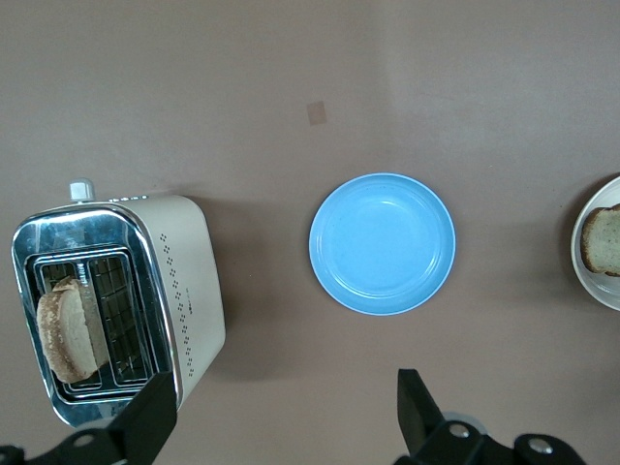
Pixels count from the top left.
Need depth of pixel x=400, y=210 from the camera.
518 mm from the camera.
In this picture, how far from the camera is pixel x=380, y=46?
It's about 495 mm away.
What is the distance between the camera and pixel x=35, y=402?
It's roughly 619 mm from the lens.
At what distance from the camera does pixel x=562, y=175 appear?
I'd say 505 mm.
